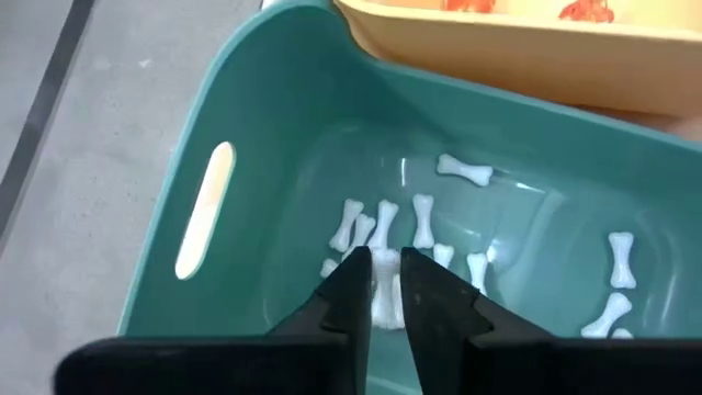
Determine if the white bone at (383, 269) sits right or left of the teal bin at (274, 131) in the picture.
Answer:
Right.
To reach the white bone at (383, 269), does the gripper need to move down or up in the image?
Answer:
Down.
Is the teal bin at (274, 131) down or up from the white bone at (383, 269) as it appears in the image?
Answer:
Up.
